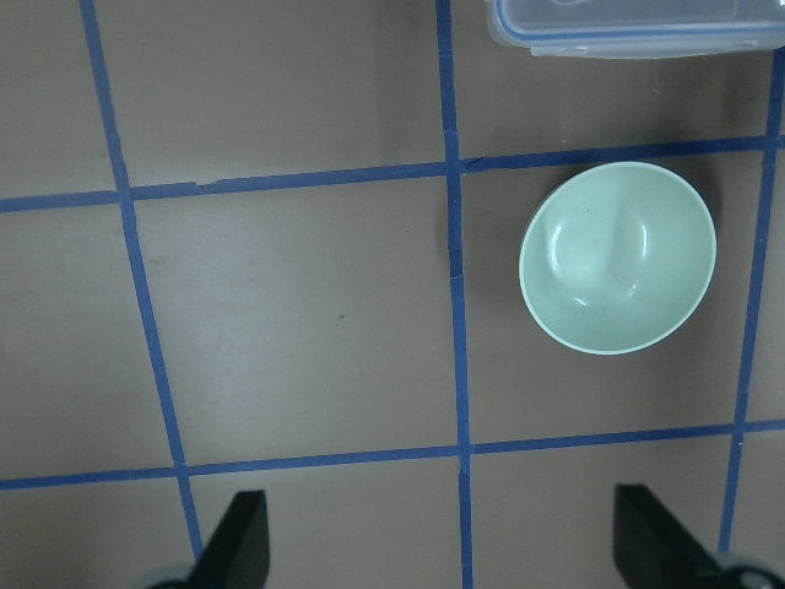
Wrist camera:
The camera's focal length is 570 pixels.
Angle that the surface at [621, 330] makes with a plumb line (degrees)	19
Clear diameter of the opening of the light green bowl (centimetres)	12.7
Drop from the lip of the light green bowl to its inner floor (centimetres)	5.3
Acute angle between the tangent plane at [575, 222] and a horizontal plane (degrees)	4
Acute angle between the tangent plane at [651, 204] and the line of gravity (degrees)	33
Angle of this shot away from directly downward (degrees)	17
